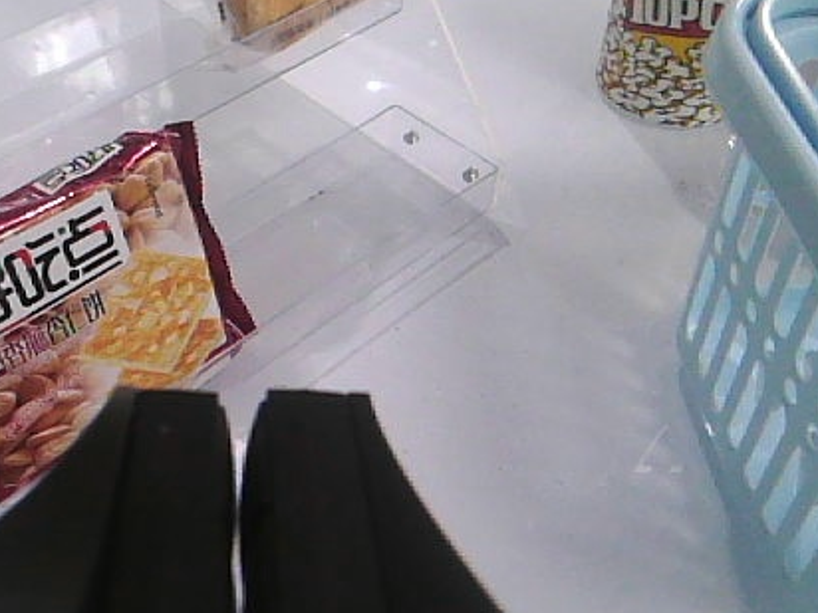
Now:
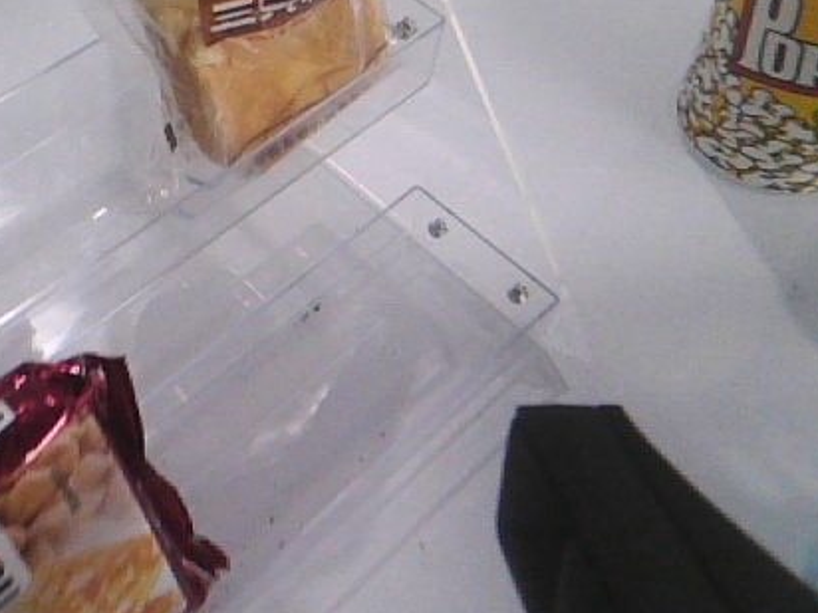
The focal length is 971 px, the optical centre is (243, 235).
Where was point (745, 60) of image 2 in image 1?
[634, 17]
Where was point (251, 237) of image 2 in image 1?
[273, 150]
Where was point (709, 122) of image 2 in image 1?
[616, 74]
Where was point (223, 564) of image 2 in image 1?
[252, 328]
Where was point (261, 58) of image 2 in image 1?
out of view
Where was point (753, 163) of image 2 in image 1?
[649, 102]
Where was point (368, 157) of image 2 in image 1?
[362, 104]
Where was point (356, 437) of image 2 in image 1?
[350, 269]
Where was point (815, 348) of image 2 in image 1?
[695, 219]
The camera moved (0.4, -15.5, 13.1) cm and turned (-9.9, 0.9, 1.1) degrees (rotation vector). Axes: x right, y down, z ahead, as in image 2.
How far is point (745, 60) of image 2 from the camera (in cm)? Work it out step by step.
Same point in image 1: (634, 17)
Lens distortion: small
Corrected for the turn = (634, 17) rotated by (9.9, -0.9, -1.1) degrees = (632, -174)
Parallax in y = -174 - 60 = -234 px
Pixels from centre = -174 - 235 = -409 px
Depth = (focal length * move down - pixels from centre * move ahead) / parallax = (971 * (-15.5) - (-409) * 13.1) / (-234) = (-15050.5 - (-5357.9)) / (-234) = -9692.6 / (-234) = 41.4 cm
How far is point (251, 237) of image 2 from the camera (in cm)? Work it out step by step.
Same point in image 1: (273, 150)
Lens distortion: small
Corrected for the turn = (273, 150) rotated by (9.9, -0.9, -1.1) degrees = (255, -24)
Parallax in y = -24 - 237 = -261 px
Pixels from centre = -24 - 235 = -259 px
Depth = (focal length * move down - pixels from centre * move ahead) / parallax = (971 * (-15.5) - (-259) * 13.1) / (-261) = (-15050.5 - (-3392.9)) / (-261) = -11657.6 / (-261) = 44.7 cm
